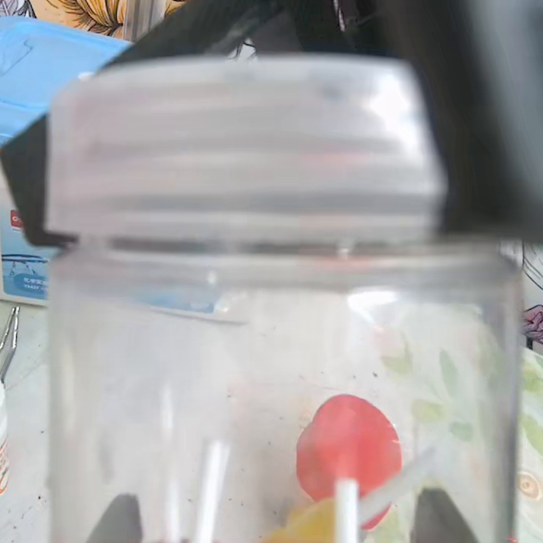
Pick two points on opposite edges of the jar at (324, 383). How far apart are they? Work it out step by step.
Actual span ~ 5.9 cm
Edge pixels: (52, 383), (517, 383)
Apparent span = 517 - 52 = 465 px
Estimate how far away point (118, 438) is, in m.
0.061
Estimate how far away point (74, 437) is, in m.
0.065
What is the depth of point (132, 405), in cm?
6.0
